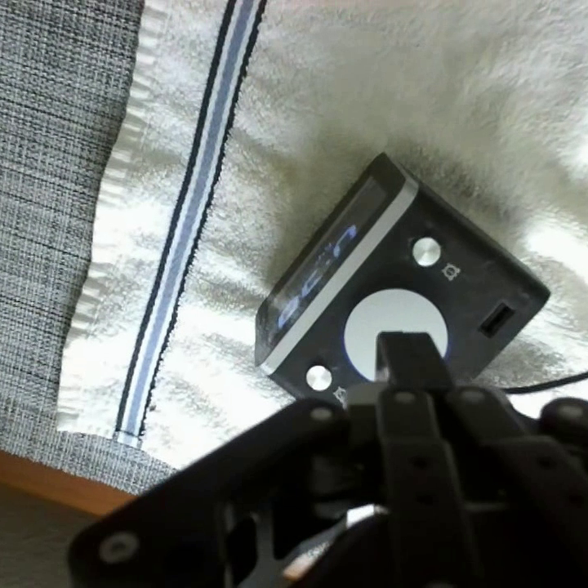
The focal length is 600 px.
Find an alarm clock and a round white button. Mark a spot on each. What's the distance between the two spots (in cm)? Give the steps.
Alarm clock: at (398, 268), depth ≈ 22.3 cm
Round white button: at (395, 311), depth ≈ 22.4 cm
Difference across the image ≈ 1.6 cm
Depth difference = 22.4 − 22.3 = 0.1 cm
Distance = √(difference across the image² + depth difference²) = √(1.6² + 0.1²) = 1.6 cm
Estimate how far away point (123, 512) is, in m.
0.093
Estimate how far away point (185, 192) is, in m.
0.290
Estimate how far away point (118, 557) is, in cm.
8.4
